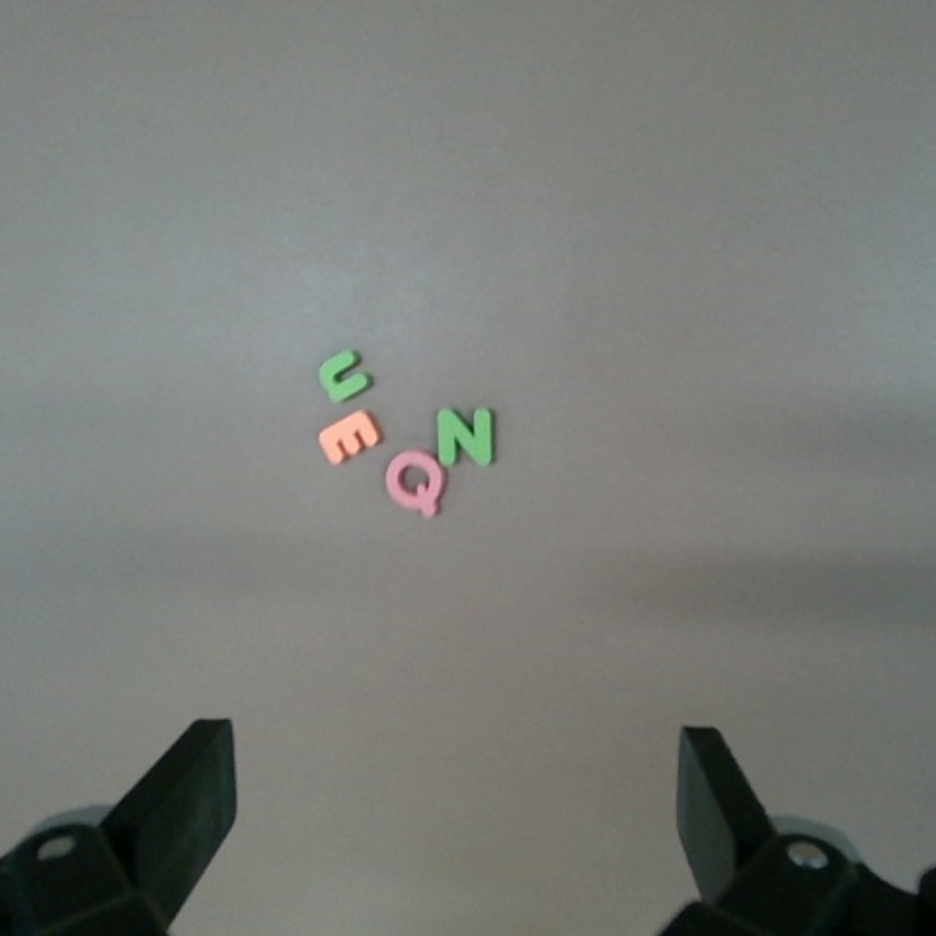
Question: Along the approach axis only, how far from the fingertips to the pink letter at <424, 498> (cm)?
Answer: approx. 26.9 cm

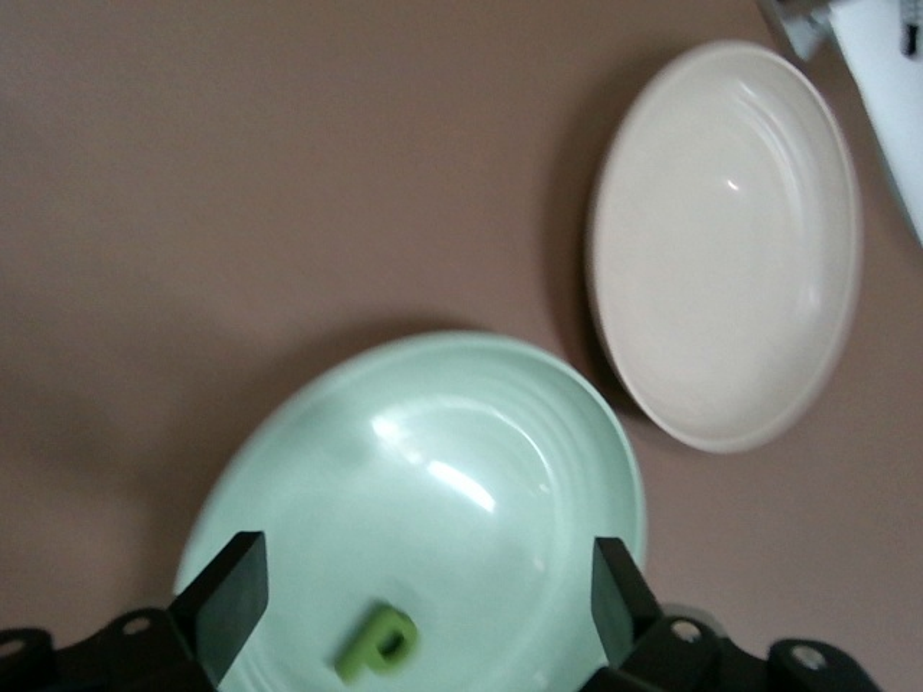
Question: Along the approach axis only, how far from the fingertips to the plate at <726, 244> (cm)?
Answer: approx. 15.3 cm

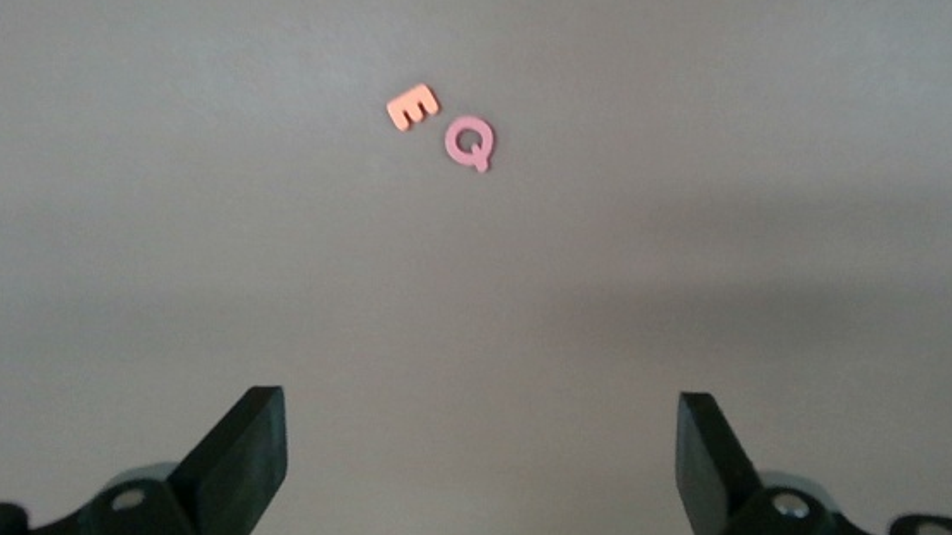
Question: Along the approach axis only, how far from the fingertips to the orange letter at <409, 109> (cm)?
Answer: approx. 29.7 cm

